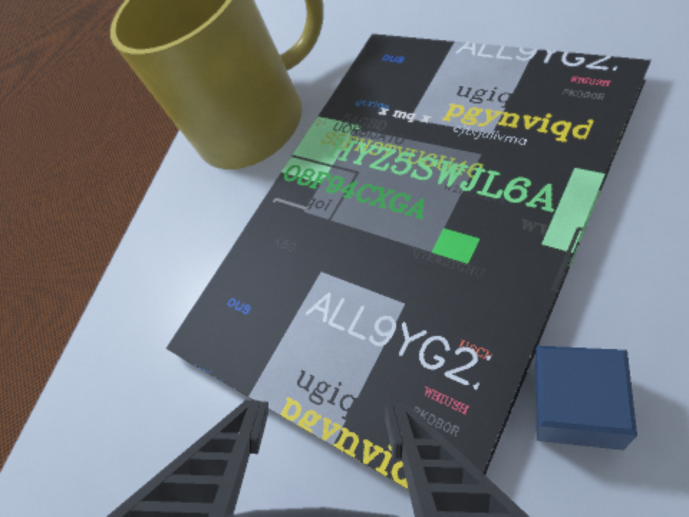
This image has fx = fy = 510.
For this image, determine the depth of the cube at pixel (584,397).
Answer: 0.163 meters, roughly.
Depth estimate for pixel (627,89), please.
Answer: Roughly 0.232 meters.
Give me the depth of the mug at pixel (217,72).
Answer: The depth is 0.241 meters.
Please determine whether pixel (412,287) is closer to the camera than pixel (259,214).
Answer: yes
